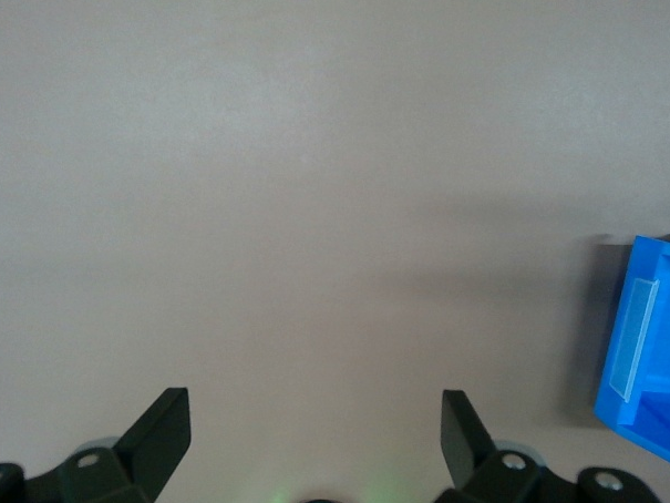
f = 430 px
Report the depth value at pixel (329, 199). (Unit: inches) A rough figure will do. 22in
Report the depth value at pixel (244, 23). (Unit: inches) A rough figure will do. 20in
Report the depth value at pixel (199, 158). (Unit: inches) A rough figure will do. 22in
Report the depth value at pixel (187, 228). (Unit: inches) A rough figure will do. 23in
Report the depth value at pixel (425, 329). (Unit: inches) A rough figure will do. 23in
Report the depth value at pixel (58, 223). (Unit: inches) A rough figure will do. 23in
